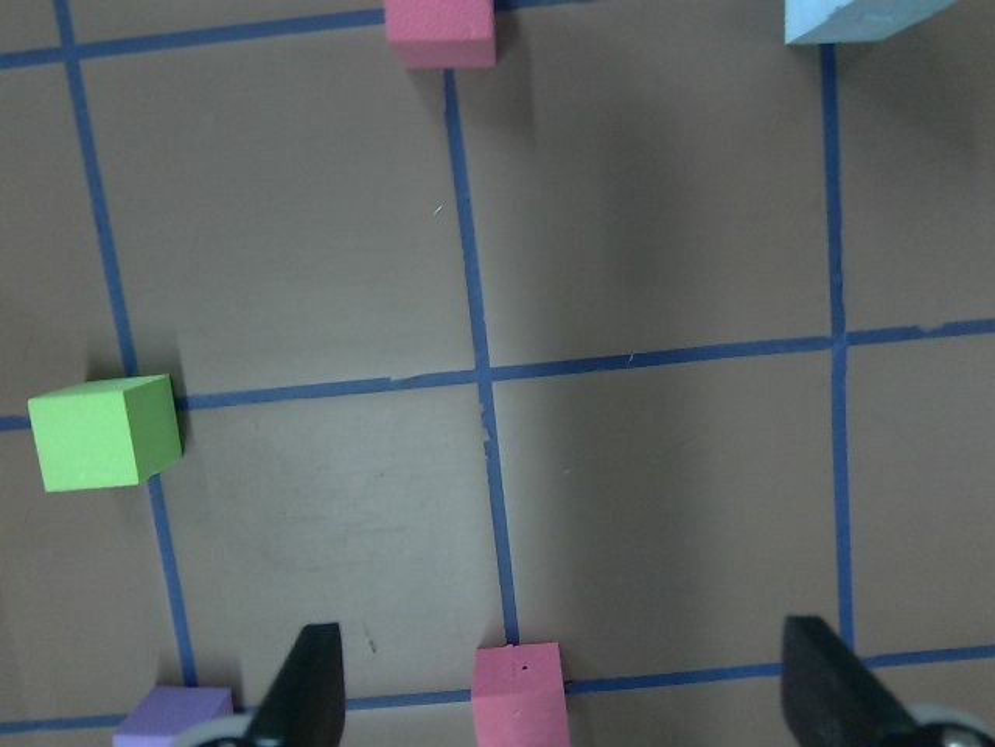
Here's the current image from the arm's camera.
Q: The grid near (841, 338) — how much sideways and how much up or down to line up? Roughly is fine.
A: Right: 213 millimetres / up: 46 millimetres.
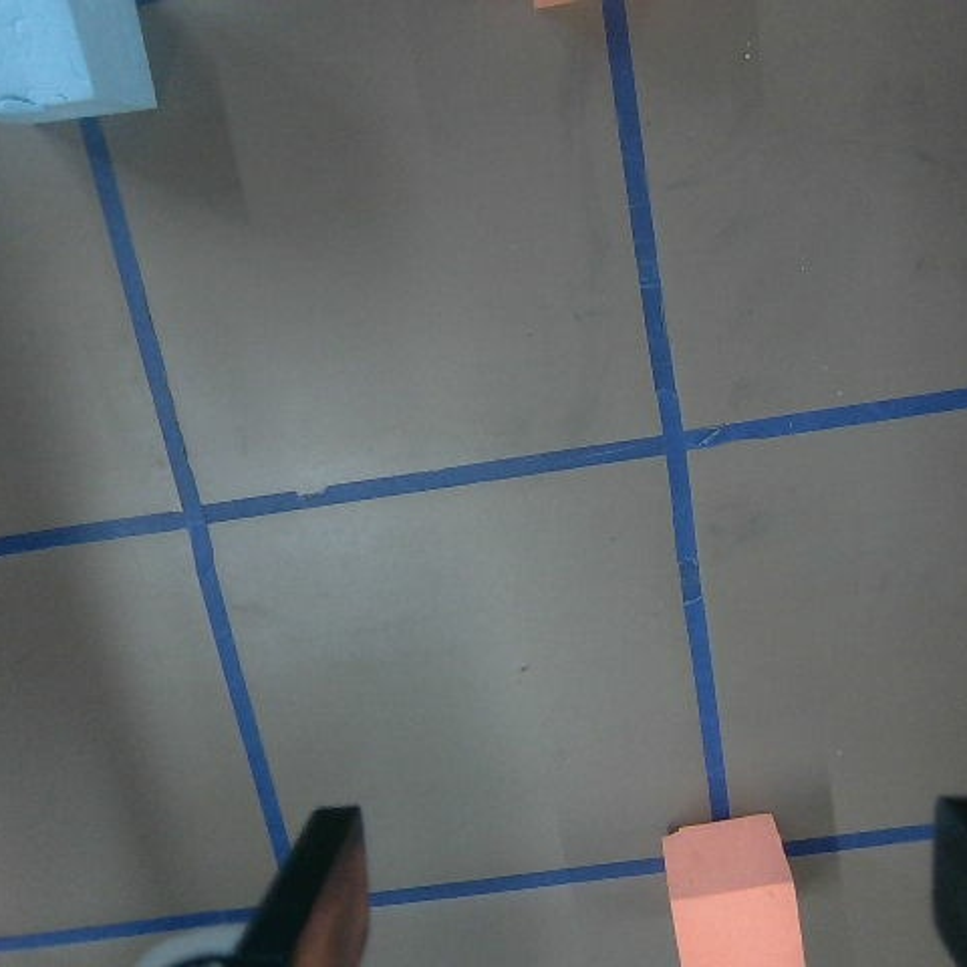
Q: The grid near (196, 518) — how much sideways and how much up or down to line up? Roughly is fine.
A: Left: 204 millimetres / up: 5 millimetres.
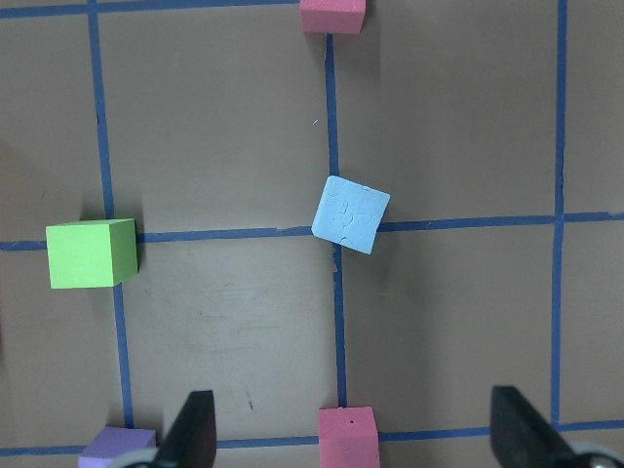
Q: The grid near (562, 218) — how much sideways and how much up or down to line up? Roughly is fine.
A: Right: 251 millimetres / up: 39 millimetres.
